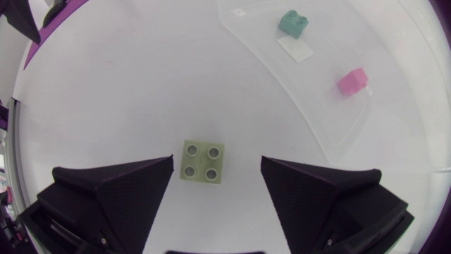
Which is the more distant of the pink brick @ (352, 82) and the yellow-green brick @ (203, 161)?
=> The pink brick
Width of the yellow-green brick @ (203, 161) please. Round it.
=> 3 centimeters
